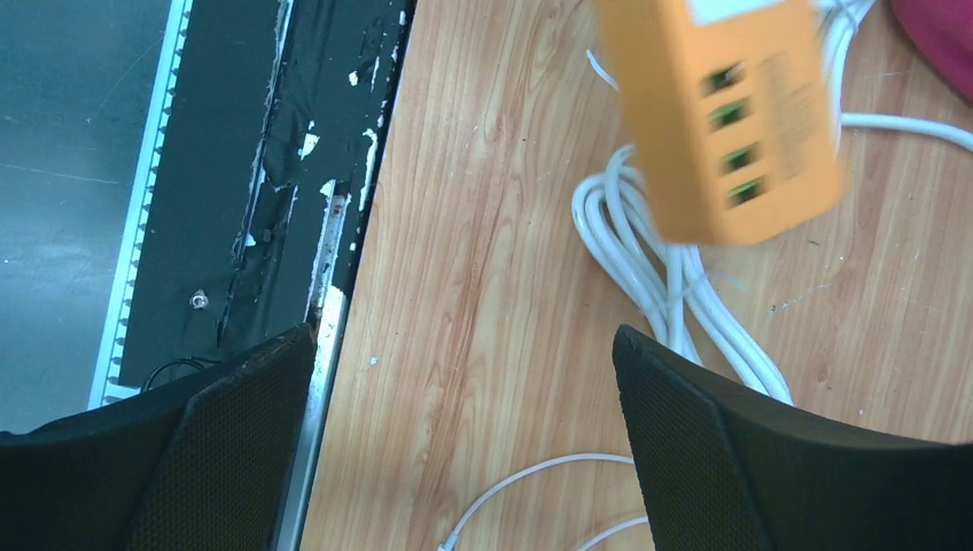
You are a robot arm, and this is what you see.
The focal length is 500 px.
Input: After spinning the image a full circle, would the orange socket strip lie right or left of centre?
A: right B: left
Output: A
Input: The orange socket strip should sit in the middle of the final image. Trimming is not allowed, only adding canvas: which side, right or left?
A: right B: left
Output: A
